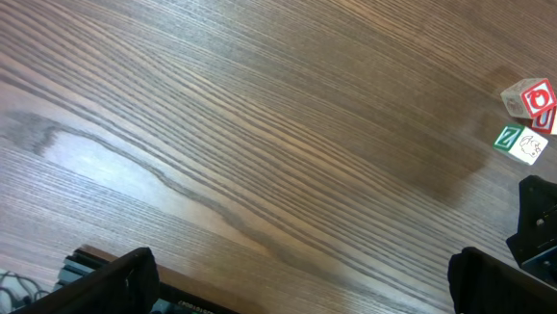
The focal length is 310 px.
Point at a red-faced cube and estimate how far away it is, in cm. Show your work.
Position in the image: (529, 98)
Opposite edges: (520, 80), (538, 115)
Size in the image = √((538 - 520)² + (115 - 80)²) = 39 px
Real size ≈ 4.0 cm
Distance = focal length · real size / size in the image = 310 · 4.0 / 39 = 31.8 cm
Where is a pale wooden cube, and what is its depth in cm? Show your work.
Position in the image: (518, 143)
Opposite edges: (511, 158), (529, 129)
Size in the image = √((529 - 511)² + (158 - 129)²) = 34 px
Real size ≈ 3.2 cm
Distance = focal length · real size / size in the image = 310 · 3.2 / 34 = 29.2 cm
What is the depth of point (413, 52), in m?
0.317
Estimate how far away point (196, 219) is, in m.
0.342
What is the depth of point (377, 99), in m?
0.325
